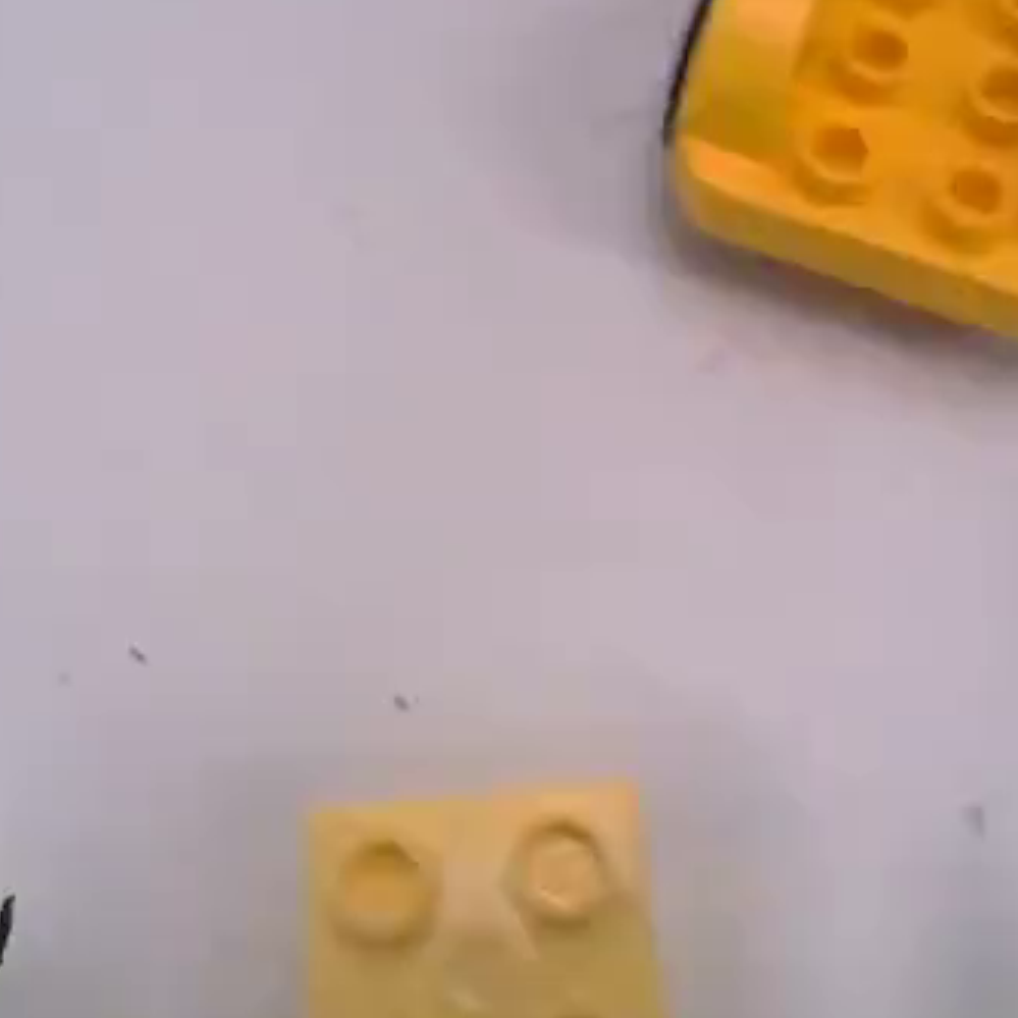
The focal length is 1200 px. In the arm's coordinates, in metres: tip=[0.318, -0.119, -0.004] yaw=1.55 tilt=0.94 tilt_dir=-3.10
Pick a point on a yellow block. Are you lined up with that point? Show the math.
Yellow block: at (484, 958)
Spot straight below the gripper: (586, 888)
Error right in the image ≈ -0.009 m
Error up in the image ≈ -0.005 m
Image right, in the arm's axes = (cos(yaw), sin(yaw)) = (cos(1.55), sin(1.55)) = (0.021, 1.000)
Image up, in the arm's axes = (-sin(yaw), cos(yaw)) = (-1.000, 0.021)
Move = error right × image right + error up × image up = -0.009 × (0.021, 1.000) + (-0.005) × (-1.000, 0.021) = (0.005, -0.009) m
Goal = tip + move = (0.318, -0.119) + (0.005, -0.009) = (0.323, -0.128) m
Length of the move = √(0.005² + (-0.009)²) = 0.010 m
Lined up (within 0.02 m)? 0.010 < 0.02, so yes
